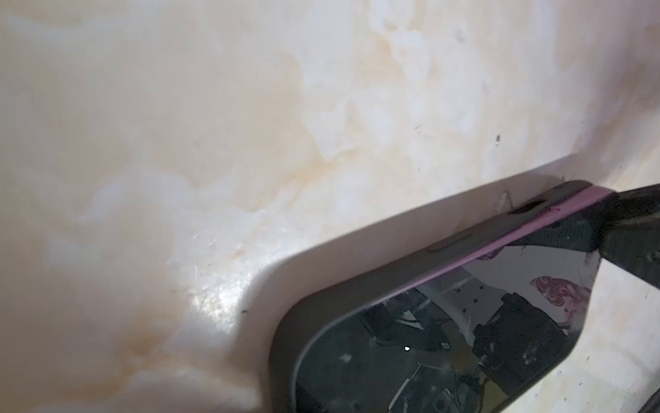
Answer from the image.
From the lens, the spot at (445, 359) is about 11.5 cm away.
From the lens, the spot at (140, 148) is about 6.4 cm away.
From the lens, the spot at (541, 343) is about 15.3 cm away.
From the lens, the spot at (525, 11) is about 12.2 cm away.
From the lens, the spot at (311, 179) is about 8.7 cm away.
From the lens, the spot at (125, 65) is about 6.0 cm away.
